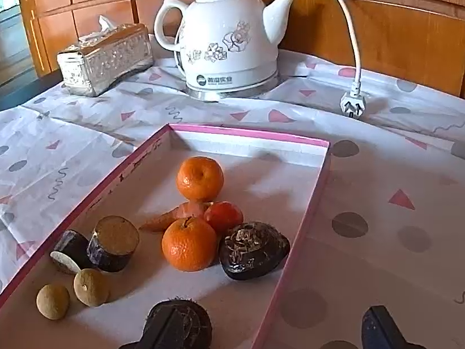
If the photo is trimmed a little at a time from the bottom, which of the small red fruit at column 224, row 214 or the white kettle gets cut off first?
the small red fruit
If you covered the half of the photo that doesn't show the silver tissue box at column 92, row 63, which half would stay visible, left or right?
left
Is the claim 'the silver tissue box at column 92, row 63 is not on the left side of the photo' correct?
no
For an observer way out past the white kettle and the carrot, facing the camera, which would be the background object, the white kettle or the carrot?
the carrot
